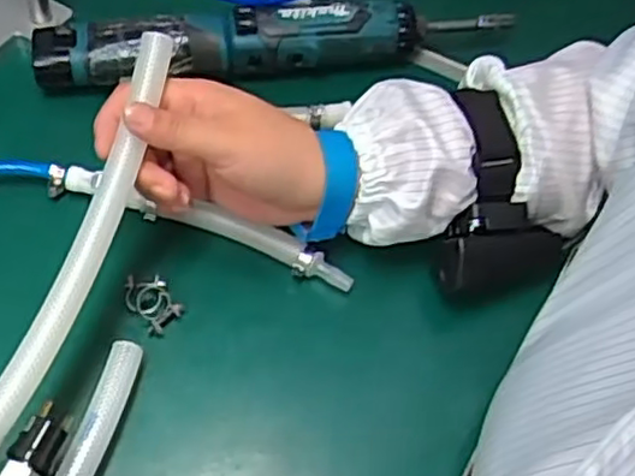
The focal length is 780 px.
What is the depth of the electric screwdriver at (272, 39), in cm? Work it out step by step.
Edge pixels: (30, 61), (514, 21)
True size parallel to the image plane ≈ 34.1 cm
Size in the image = √((514 − 30)² + (61 − 21)²) = 486 px
Depth = focal length × true size ÷ size in the image = 780 × 34.1 ÷ 486 = 54.7 cm
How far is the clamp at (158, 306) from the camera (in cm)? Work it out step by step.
Edge pixels: (129, 276), (170, 322)
True size parallel to the image plane ≈ 3.7 cm
Size in the image = √((170 − 129)² + (322 − 276)²) = 62 px
Depth = focal length × true size ÷ size in the image = 780 × 3.7 ÷ 62 = 46.5 cm
